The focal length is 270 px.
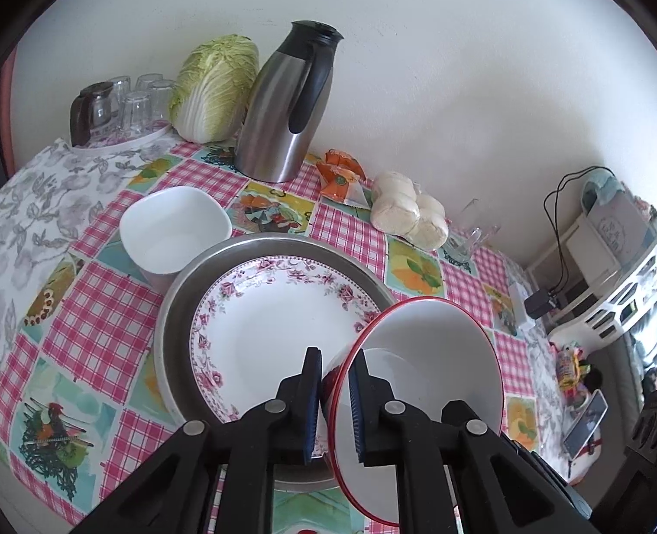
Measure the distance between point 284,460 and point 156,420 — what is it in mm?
186

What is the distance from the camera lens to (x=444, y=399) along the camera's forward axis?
14.5 centimetres

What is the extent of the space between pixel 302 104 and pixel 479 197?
1.715 feet

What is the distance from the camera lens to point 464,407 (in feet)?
0.413

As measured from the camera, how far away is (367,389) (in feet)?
0.280

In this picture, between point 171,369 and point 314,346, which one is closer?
point 171,369

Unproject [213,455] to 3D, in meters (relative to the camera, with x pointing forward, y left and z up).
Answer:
(0.059, 0.035, -0.055)

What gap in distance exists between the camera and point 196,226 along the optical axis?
28.2 centimetres

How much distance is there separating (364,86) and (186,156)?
0.369m

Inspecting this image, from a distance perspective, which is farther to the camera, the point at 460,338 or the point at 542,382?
the point at 542,382

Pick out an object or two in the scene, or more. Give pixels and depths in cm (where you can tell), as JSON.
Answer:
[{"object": "small white square bowl", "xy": [173, 231], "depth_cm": 28.1}, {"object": "flower-patterned plate", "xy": [277, 322], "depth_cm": 24.4}, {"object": "steel thermos", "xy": [286, 106], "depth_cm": 33.5}, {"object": "grey metal pan", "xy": [178, 292], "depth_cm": 19.0}, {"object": "tray", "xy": [122, 144]}, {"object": "orange packet", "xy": [342, 179], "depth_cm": 43.0}]

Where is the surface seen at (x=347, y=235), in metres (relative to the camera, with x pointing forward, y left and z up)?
(0.406, -0.028, 0.048)

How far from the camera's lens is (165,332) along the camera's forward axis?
16.7 centimetres

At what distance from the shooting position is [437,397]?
0.486 ft

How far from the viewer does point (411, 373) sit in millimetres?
155

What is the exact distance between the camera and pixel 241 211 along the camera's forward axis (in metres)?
0.353

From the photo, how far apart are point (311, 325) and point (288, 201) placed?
229 mm

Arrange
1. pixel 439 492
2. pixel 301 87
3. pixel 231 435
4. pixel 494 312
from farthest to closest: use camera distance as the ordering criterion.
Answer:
pixel 494 312
pixel 301 87
pixel 231 435
pixel 439 492
